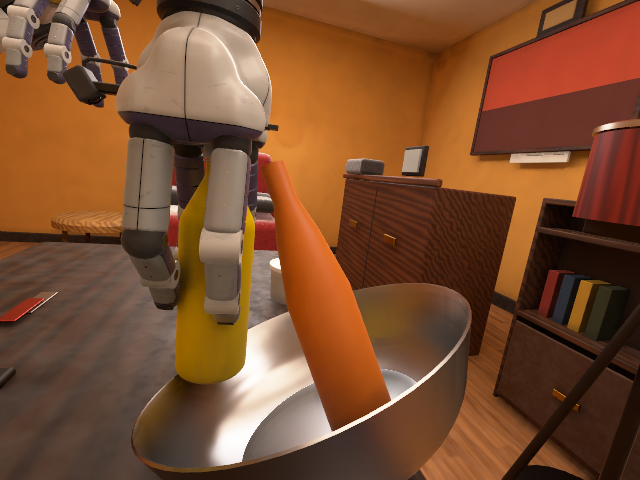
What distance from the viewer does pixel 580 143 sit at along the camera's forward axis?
2200mm

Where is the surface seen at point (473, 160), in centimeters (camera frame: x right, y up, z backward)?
(162.9, 84.4, -326.4)

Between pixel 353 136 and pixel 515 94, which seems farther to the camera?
pixel 353 136

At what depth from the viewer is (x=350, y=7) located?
10.271ft

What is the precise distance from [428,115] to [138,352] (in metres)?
4.354

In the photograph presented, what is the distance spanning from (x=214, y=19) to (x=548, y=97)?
306.0 centimetres

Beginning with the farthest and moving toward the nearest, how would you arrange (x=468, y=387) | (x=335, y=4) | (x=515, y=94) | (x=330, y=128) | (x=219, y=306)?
(x=330, y=128)
(x=335, y=4)
(x=515, y=94)
(x=468, y=387)
(x=219, y=306)

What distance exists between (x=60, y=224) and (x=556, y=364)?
126.03 inches

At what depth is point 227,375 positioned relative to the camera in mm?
319

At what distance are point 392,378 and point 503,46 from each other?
147.00 inches

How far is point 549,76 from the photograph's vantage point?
2.441m

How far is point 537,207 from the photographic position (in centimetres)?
257.3

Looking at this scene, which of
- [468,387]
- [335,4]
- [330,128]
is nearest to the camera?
[468,387]

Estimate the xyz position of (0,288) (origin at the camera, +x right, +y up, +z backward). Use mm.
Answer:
(-612, -93, -589)

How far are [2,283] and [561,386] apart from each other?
179.8cm

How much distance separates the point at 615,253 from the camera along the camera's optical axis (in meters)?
1.254

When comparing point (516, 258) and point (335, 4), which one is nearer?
point (516, 258)

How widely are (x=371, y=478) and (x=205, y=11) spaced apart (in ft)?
1.075

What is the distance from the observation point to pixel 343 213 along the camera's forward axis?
9.069ft

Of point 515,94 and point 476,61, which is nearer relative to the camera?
point 515,94

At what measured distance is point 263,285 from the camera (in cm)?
76.4

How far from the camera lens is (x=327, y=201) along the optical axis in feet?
13.062

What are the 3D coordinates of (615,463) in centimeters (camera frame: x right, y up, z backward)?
(84.4, -63.9, -87.9)
